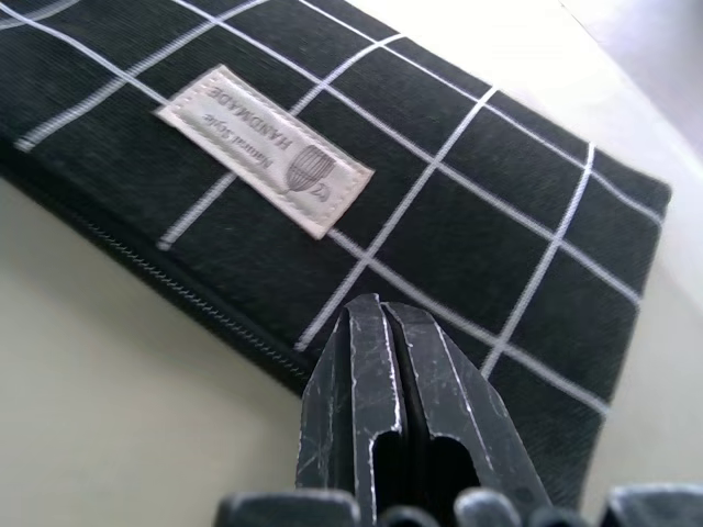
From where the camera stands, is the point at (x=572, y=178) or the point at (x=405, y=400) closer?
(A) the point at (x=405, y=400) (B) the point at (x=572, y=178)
(A) the point at (x=405, y=400)
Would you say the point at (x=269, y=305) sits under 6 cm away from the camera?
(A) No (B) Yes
(A) No
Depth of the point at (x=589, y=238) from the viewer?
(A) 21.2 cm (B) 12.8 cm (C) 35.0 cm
(B) 12.8 cm
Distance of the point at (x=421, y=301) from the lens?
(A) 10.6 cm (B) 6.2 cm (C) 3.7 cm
(A) 10.6 cm
